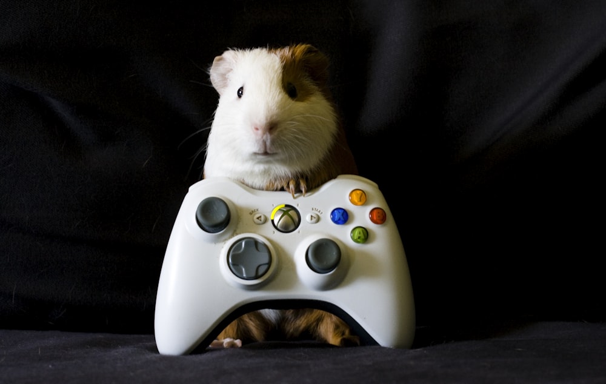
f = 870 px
The white game controller, length end to end, in centimetres? -> It comes to about 14.5 centimetres.
check: width of the guinea pig at (x=279, y=155) < 17 centimetres? -> Yep
I'm wondering whether the right analog stick is less wide than 4 centimetres. -> Yep
How far back from the lens is the white game controller, in centimetres? -> 52.1 centimetres from the camera.
What's the depth of the guinea pig at (x=279, y=155) in this frame, in centimetres? -> Its depth is about 54.4 centimetres.
How far apart are the white game controller at (x=284, y=262) and the guinea pig at (x=279, y=155) in real space, point to point, in centimetres? -> roughly 6.9 centimetres
